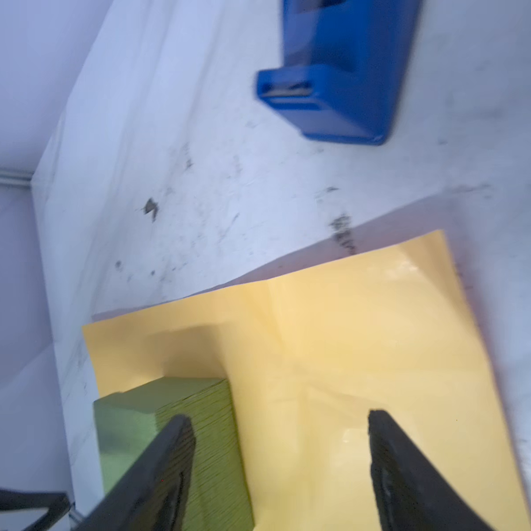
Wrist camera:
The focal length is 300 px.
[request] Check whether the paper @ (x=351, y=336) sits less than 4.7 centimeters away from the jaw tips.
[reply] No
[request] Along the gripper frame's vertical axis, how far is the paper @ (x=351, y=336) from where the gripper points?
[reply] Down by 4.3 centimeters
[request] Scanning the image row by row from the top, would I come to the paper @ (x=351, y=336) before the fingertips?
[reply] Yes
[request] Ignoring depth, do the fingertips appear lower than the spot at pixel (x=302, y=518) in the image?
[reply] No
